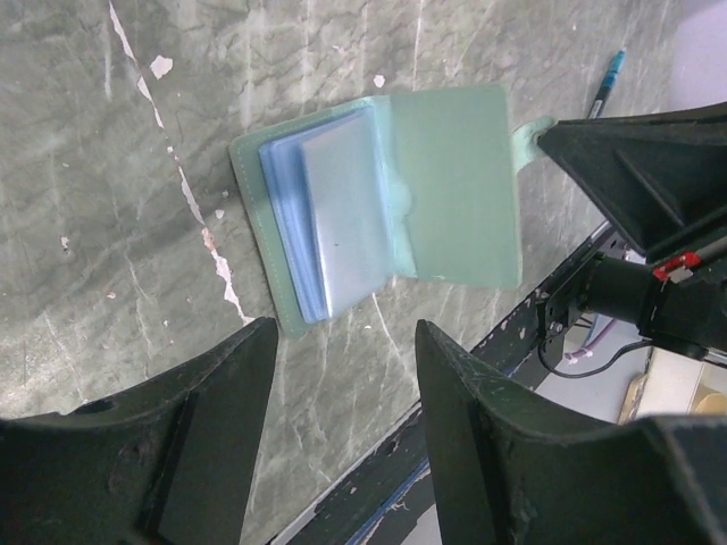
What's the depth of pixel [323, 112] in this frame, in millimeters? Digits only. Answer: 214
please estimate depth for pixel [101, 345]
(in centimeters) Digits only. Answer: 17.4
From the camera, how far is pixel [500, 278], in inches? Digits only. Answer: 9.0
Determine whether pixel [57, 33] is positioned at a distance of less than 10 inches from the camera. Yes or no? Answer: Yes
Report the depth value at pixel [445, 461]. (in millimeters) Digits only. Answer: 101
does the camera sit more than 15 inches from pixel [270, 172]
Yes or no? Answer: No
